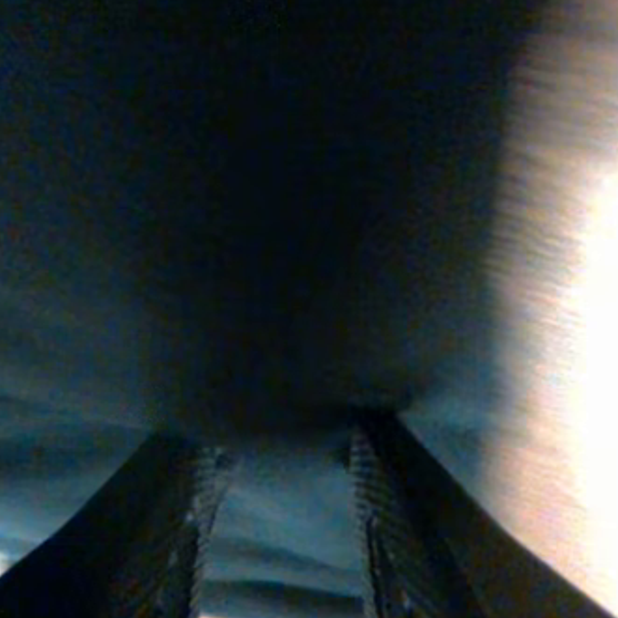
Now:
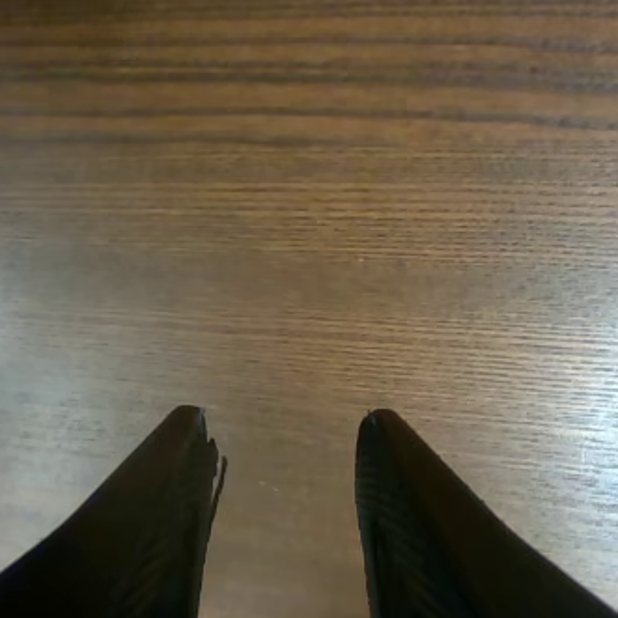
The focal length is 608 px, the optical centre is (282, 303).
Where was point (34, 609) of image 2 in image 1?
on the gripper
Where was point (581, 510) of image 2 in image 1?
out of view
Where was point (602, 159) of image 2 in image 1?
out of view
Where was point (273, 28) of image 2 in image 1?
out of view
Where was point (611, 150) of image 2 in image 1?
out of view
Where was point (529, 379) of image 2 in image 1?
out of view
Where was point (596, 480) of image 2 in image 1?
out of view
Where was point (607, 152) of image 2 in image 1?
out of view
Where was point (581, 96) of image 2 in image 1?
out of view
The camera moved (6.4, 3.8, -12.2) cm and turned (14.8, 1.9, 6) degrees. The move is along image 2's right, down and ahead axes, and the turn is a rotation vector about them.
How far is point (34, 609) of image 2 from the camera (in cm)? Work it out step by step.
In image 1: it moves with the camera, so can't triangulate
Depth ≈ 5.2 cm
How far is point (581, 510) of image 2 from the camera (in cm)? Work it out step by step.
In image 1: out of view, so can't triangulate
Depth ≈ 22.6 cm
